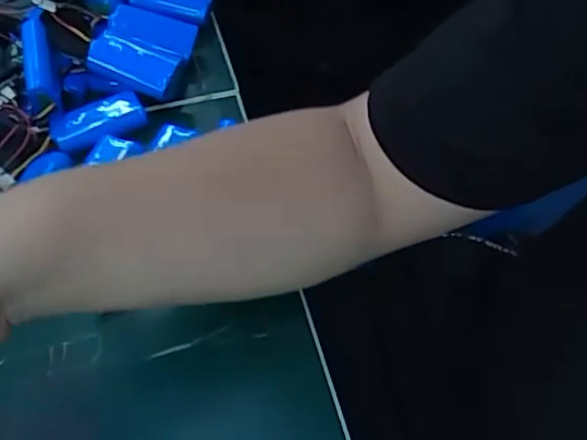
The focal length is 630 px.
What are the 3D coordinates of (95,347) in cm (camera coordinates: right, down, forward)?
(-11.6, 7.4, 35.9)

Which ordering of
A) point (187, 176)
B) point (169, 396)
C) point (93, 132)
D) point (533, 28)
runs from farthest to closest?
point (93, 132) > point (169, 396) > point (187, 176) > point (533, 28)

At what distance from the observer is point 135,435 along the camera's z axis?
13.00 inches

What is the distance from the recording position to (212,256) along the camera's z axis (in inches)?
12.60

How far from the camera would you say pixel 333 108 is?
353 millimetres

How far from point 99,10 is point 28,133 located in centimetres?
13.6

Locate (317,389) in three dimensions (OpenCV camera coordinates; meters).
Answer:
(0.010, 0.088, 0.344)

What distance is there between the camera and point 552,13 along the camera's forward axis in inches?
10.61

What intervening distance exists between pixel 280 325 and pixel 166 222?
10.0 cm

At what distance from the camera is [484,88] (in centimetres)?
29.6

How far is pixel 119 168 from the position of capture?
0.29 m

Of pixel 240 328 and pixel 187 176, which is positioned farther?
pixel 240 328

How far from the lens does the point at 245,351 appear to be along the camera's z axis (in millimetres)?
359

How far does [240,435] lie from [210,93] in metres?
0.26

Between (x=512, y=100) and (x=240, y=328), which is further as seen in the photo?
(x=240, y=328)

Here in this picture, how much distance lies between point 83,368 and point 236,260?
0.367 ft

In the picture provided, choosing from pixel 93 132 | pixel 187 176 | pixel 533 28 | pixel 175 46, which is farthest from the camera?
pixel 175 46

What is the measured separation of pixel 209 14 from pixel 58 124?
17.6cm

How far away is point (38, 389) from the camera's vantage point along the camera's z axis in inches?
13.46

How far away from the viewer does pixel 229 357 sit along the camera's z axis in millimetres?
357

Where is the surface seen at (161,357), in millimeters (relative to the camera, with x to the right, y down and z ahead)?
(-76, 77, 356)

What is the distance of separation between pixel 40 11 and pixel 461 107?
0.33 metres

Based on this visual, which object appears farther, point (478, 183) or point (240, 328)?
point (240, 328)
